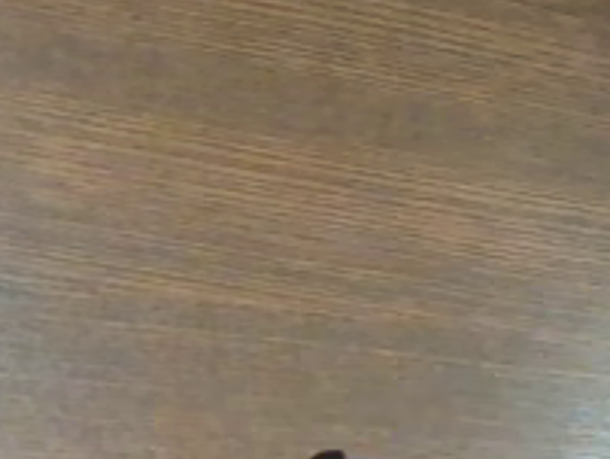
1. What's the distance from my viewpoint to the point at <128, 16>? [metres] Round it.
0.28 m
2. In this picture, how far from the camera is the table near <135, 217>? [metres] Round it.
0.30 m
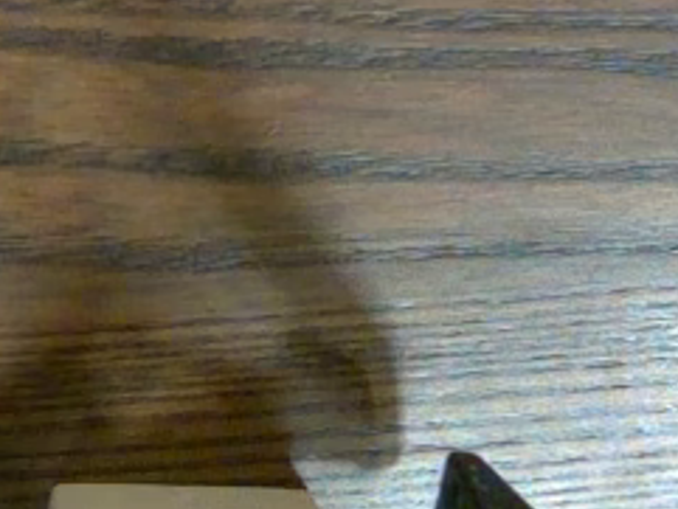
3. What's the distance from my viewpoint to the point at <645, 358>? [metres] Round it.
0.11 m
4. In this picture, how far from the camera is the point at <547, 316>? [metres] Round it.
0.11 m
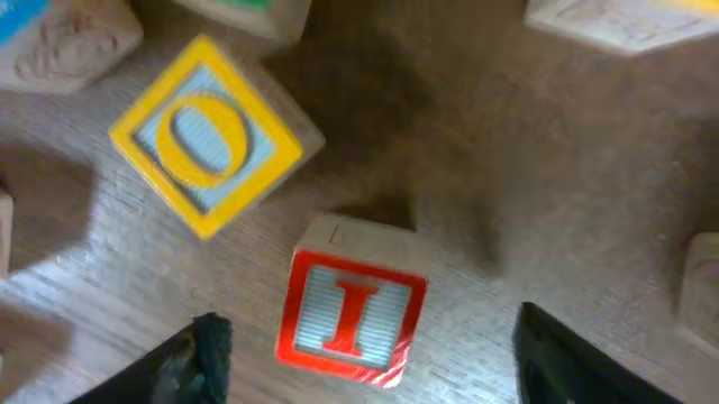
5. What's the distance from my viewpoint to the point at <121, 227>? [metres] Round it.
0.11 m
6. In this picture, how far from the camera is the point at <490, 29>? [metres] Round it.
0.09 m
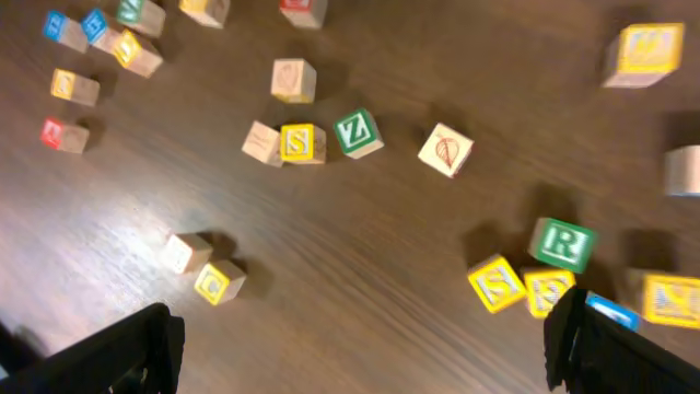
7. What's the distance from my viewpoint to the point at <595, 254>? [metres] Round it.
0.27 m
8. In this picture, how far from the camera is the point at <249, 336>? [metres] Round it.
0.35 m
